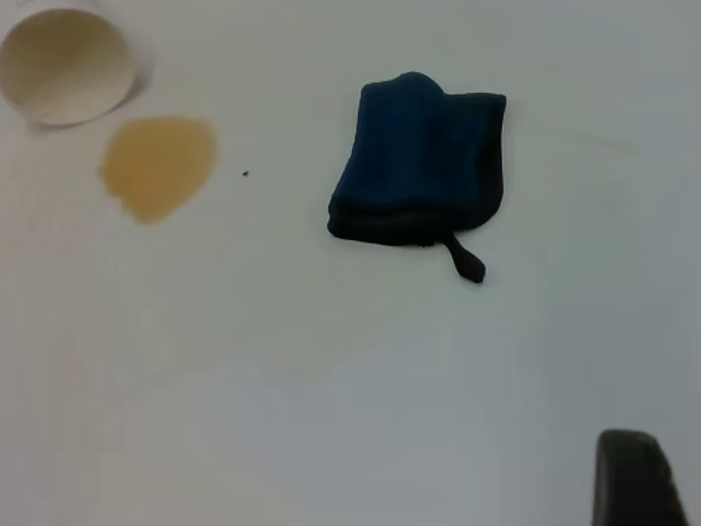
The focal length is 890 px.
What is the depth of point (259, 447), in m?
0.490
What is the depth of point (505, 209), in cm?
55.9
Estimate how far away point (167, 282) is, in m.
0.554
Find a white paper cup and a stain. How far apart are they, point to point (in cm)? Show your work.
White paper cup: at (64, 62), depth ≈ 61.5 cm
Stain: at (159, 162), depth ≈ 60.7 cm
Gap in the image plane ≈ 9.6 cm
Depth gap = 61.5 - 60.7 = 0.8 cm
Straight-line distance = √(gap in the image plane² + depth gap²) = √(9.6² + 0.8²) = 9.6 cm
